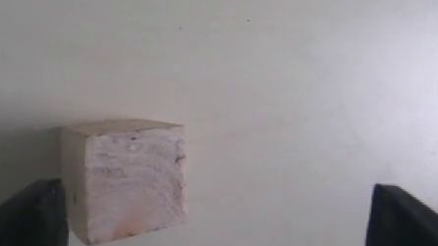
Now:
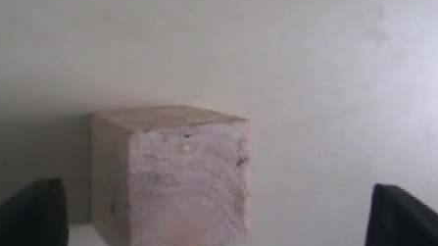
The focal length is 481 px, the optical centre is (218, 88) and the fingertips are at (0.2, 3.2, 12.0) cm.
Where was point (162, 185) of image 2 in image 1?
[113, 177]
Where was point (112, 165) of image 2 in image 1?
[74, 164]
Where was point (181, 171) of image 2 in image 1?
[129, 166]
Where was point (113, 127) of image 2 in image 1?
[74, 134]
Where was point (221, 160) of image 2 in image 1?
[162, 157]
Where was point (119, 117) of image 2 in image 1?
[81, 127]
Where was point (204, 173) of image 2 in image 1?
[147, 168]
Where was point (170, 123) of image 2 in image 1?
[120, 129]
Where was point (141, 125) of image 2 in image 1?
[96, 131]
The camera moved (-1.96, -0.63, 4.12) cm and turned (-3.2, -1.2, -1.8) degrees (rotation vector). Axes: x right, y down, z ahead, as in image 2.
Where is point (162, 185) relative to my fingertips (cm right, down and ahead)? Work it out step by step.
Match in image 1: (113, 177)
Lens distortion: small
Without the rotation = (113, 177) rotated by (3.2, 1.2, 1.8) degrees = (122, 146)
Shift in x = 122 − 162 = -40 px
Pixels from centre = 122 − 218 = -96 px
Depth = (focal length × move right − pixels from centre × move ahead) ÷ shift = (481 × (-1.96) − (-96) × 4.12) ÷ (-40) = (-942.76 − (-395.52)) ÷ (-40) = -547.24 ÷ (-40) = 13.7 cm
Right of the camera = (x − centre x) × depth ÷ focal length = (162 − 218) × 13.7 ÷ 481 = -1.6 cm
Down from the camera = (y − centre y) × depth ÷ focal length = (185 − 88) × 13.7 ÷ 481 = 2.8 cm
Offset = (right, down, depth) − fingertips = (-1.6, 2.8, 13.7) − (0.2, 3.2, 12.0) = (-1.8, -0.4, 1.7) cm
If I closed now, would that point be between the fingertips? no
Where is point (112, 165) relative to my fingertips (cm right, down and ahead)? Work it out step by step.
Match in image 1: (74, 164)
Lens distortion: small
Without the rotation = (74, 164) rotated by (3.2, 1.2, 1.8) degrees = (84, 132)
Shift in y = 132 − 165 = -33 px
Pixels from centre = 132 − 88 = 44 px
Depth = (focal length × move down − pixels from centre × move ahead) ÷ shift = (481 × (-0.63) − 44 × 4.12) ÷ (-33) = (-303.03 − 181.28) ÷ (-33) = -484.31 ÷ (-33) = 14.7 cm
Right of the camera = (x − centre x) × depth ÷ focal length = (112 − 218) × 14.7 ÷ 481 = -3.2 cm
Down from the camera = (y − centre y) × depth ÷ focal length = (165 − 88) × 14.7 ÷ 481 = 2.4 cm
Offset = (right, down, depth) − fingertips = (-3.2, 2.4, 14.7) − (0.2, 3.2, 12.0) = (-3.4, -0.8, 2.7) cm
If I closed now, would that point be between the fingertips? no
